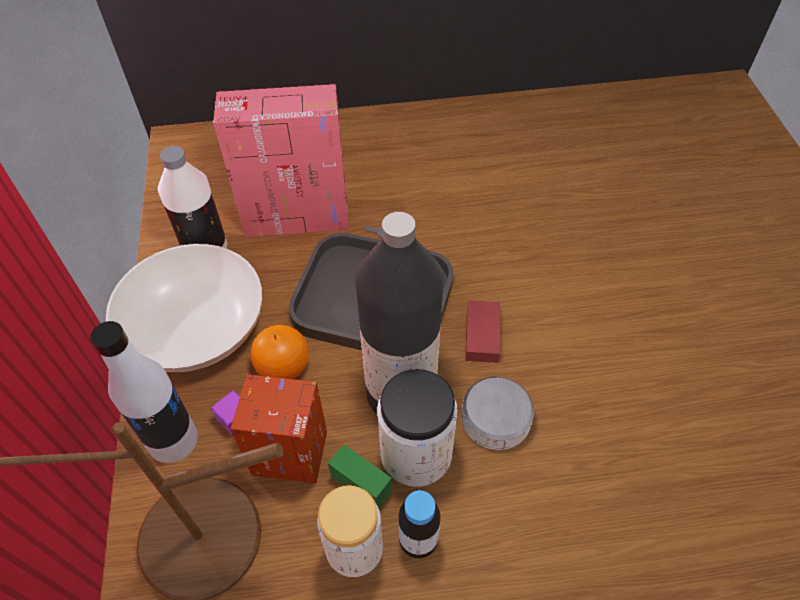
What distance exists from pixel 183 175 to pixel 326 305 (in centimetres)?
25.2

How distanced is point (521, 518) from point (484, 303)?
0.285m

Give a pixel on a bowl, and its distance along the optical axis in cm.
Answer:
(187,305), 95.9 cm

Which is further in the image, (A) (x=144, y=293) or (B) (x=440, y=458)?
(A) (x=144, y=293)

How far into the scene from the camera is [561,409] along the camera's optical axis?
2.836ft

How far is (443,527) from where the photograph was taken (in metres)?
0.779

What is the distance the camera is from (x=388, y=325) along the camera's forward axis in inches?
27.01

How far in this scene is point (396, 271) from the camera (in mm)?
649

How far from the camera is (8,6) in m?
3.027

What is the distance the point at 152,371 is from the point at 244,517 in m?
0.195

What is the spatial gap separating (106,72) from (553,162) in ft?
7.351

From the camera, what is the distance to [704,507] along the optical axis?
2.591ft

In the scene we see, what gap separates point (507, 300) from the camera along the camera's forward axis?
0.964 m

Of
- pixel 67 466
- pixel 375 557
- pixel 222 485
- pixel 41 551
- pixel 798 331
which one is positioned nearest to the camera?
pixel 375 557

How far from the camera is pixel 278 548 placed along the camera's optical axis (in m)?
0.767

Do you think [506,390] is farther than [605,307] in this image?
No

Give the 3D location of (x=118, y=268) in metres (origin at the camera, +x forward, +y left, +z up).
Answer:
(2.151, 0.868, 0.097)

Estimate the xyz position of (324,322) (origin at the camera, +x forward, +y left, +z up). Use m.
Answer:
(0.941, 0.102, -0.030)

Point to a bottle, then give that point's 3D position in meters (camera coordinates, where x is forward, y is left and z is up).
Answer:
[189, 201], at (0.909, 0.274, 0.128)
